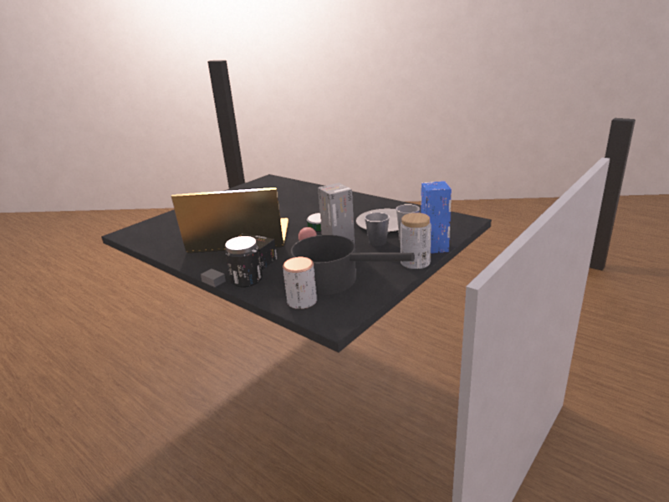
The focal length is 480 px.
> depth from camera for pixel (372, 367)
1.96m.
> Give me the range from the camera to the laptop at (228, 217).
1.45m.
> Can you tell if the pot at (339, 269) is more than 2m away from the camera? Write 1 for yes and 0 for no.
0
> Find the distance between the cup at (377, 227) and the camera.
1.44m.
> Compute the depth of pixel (302, 291) in camera coordinates.
1.16m.
> Which is the more distant of pixel (52, 485) and pixel (376, 316)?
Pixel (52, 485).
